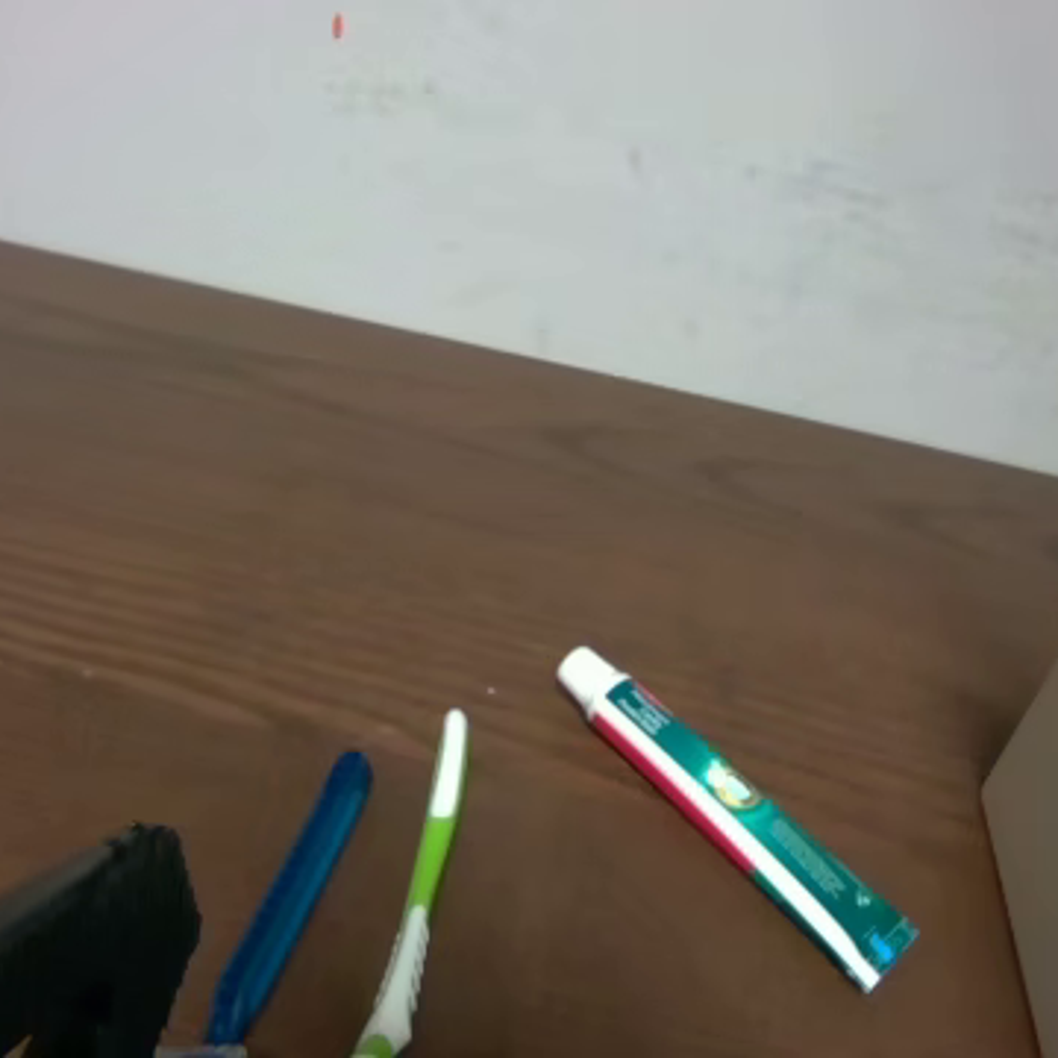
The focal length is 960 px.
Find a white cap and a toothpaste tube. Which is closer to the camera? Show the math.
White cap: at (586, 671), depth ≈ 34.3 cm
Toothpaste tube: at (844, 915), depth ≈ 28.6 cm
Comparison: 28.6 < 34.3
Closer to the camera: toothpaste tube
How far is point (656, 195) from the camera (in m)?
0.552
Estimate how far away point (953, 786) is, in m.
0.360
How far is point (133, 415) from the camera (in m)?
0.459
